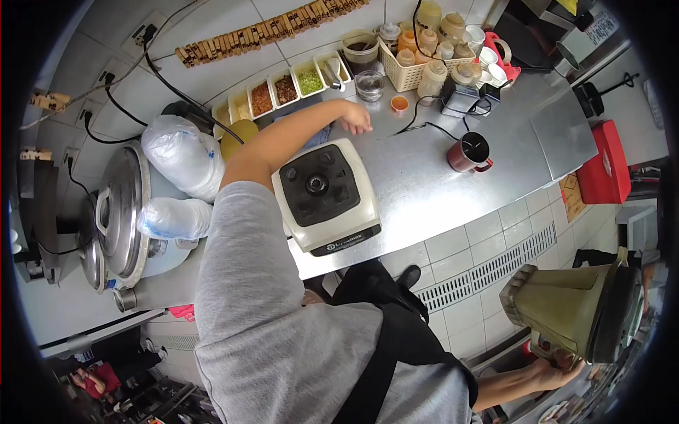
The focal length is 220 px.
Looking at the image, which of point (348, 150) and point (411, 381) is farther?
point (348, 150)

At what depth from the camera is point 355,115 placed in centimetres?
42.9

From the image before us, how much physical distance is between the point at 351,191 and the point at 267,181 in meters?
0.163

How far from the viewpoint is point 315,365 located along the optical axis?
143 millimetres

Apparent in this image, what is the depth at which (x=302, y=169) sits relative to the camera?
405 millimetres

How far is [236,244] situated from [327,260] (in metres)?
0.426

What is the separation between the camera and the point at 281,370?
0.117m

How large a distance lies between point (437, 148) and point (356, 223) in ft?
1.129

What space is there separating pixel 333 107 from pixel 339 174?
0.129 m

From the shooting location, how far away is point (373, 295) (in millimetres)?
487

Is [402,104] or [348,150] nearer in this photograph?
[348,150]

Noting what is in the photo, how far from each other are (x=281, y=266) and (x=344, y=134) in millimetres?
476

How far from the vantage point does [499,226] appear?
1.216 meters

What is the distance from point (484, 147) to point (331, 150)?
0.375 metres

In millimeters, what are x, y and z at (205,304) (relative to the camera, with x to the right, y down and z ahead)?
(-108, 72, 134)

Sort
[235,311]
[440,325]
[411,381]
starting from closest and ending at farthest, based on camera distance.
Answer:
[235,311] → [411,381] → [440,325]

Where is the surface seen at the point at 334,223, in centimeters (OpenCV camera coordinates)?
(-1.9, 2.2, 41.4)

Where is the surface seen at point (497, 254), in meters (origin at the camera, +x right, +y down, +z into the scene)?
(1.074, 0.293, 1.227)

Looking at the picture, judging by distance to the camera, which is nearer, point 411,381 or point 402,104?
point 411,381

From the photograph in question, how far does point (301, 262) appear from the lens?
587mm

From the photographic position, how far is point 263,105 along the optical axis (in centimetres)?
53.8

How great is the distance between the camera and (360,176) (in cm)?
40.8

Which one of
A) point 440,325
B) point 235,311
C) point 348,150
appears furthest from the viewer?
point 440,325
